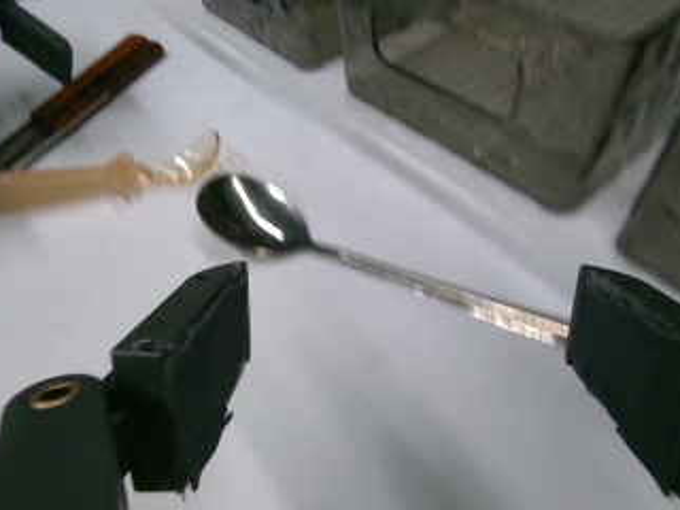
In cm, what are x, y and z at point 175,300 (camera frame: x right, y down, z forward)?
(-2.8, 0.8, 8.0)

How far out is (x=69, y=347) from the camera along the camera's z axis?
0.596 feet

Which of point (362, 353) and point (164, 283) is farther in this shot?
point (164, 283)

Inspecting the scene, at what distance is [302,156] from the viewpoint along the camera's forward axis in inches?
9.25

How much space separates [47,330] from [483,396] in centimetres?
16.9

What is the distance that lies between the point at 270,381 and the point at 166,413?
0.324 feet

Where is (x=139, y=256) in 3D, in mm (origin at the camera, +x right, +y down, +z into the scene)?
(-88, 0, 207)

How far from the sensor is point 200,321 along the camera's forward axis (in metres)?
0.073

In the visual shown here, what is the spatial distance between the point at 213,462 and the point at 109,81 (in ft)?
0.824

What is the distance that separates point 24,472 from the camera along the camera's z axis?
1.99 inches

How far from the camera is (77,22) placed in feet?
1.237

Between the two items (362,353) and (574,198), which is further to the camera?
(574,198)

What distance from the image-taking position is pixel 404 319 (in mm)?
169

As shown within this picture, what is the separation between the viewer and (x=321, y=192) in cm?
21.7

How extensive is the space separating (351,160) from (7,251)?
0.166m

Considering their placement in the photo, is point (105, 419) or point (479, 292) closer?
point (105, 419)

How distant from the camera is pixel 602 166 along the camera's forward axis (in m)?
0.179
